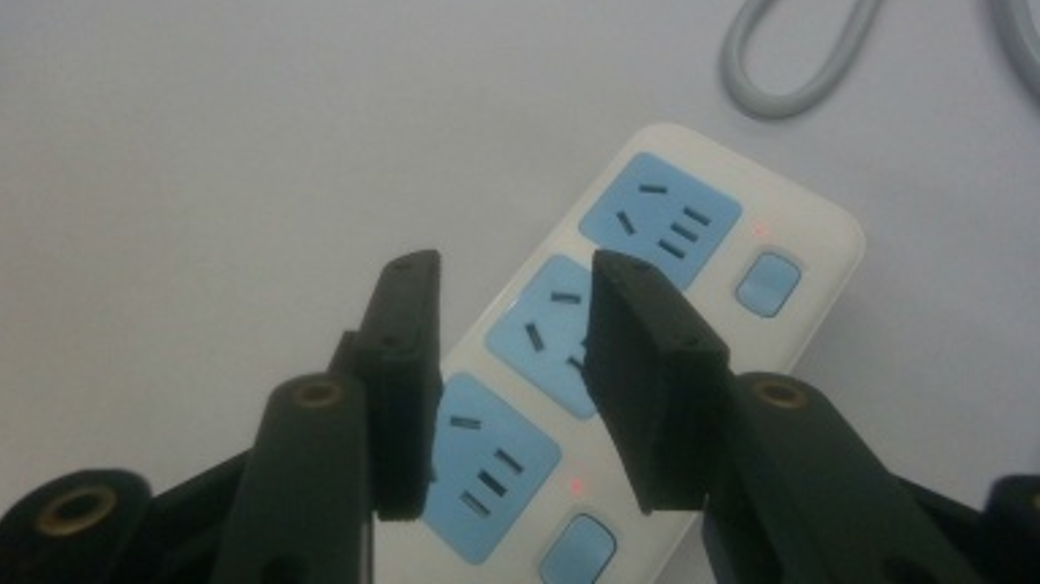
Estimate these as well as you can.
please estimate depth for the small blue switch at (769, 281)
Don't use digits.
Six inches.
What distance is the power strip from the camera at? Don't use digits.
Five inches.
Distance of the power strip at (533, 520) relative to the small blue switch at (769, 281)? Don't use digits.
Three inches.
